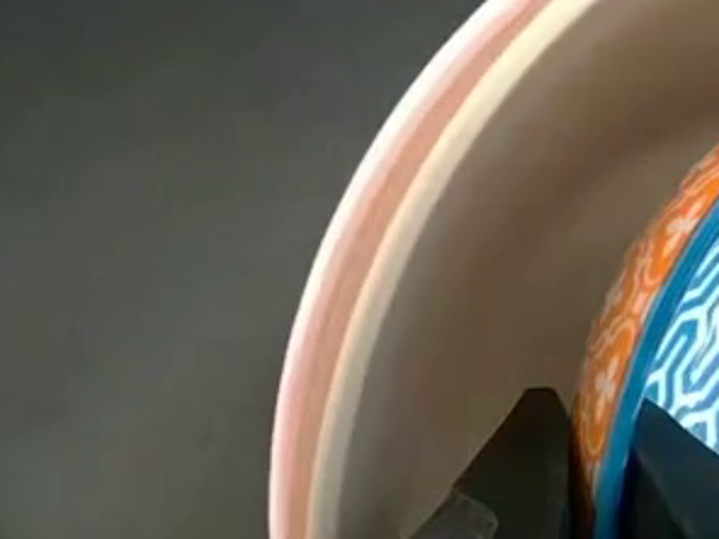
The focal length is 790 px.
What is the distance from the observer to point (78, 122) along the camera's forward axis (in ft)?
0.702

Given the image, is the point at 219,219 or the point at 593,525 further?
the point at 219,219

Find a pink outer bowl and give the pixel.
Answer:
(314, 409)

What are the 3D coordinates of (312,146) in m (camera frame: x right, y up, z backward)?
(-0.011, 0.031, -0.208)

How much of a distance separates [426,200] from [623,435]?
0.121 feet

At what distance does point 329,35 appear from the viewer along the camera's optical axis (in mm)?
208

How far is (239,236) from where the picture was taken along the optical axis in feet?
0.688

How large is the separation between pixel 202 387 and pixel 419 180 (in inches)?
5.03

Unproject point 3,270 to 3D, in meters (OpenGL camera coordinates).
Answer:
(-0.087, -0.001, -0.216)

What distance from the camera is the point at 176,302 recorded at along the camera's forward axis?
0.693 ft

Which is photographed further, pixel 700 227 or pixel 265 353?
pixel 265 353

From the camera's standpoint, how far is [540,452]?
0.081m

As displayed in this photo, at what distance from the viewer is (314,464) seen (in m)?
0.098

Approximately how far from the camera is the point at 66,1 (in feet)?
0.702

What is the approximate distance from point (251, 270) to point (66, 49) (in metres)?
0.071

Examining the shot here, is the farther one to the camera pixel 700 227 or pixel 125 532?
pixel 125 532

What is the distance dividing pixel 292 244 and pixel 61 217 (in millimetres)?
57

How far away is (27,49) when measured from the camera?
21.5cm
